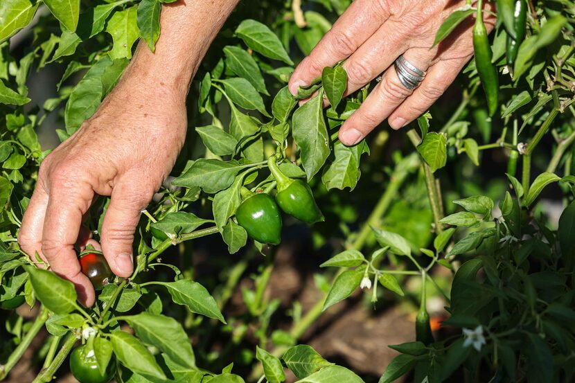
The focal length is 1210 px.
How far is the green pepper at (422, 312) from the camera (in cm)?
76.9
